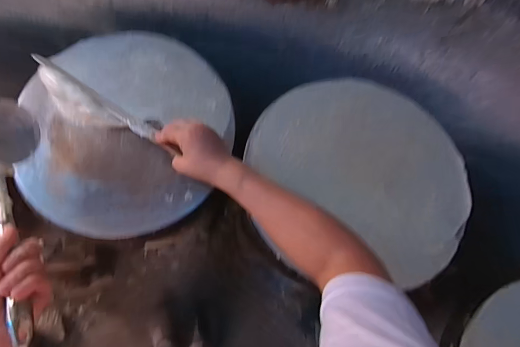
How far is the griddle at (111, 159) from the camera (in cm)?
55.5
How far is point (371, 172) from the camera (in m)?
0.54
